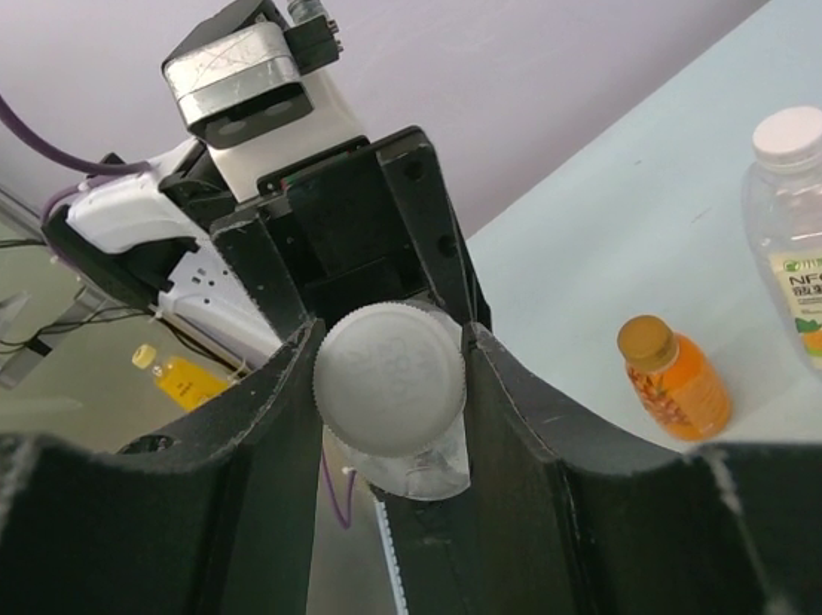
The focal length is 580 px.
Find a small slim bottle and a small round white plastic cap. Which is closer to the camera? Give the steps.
Small slim bottle: pixel (683, 392), depth: about 43.9 cm
Small round white plastic cap: pixel (388, 366), depth: about 11.8 cm
Depths: 11.8 < 43.9
Closer to the camera: small round white plastic cap
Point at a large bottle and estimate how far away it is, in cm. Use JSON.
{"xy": [807, 177], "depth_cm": 33.6}
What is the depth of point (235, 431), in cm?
7.8
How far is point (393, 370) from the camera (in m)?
0.12
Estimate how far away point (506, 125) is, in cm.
86.0
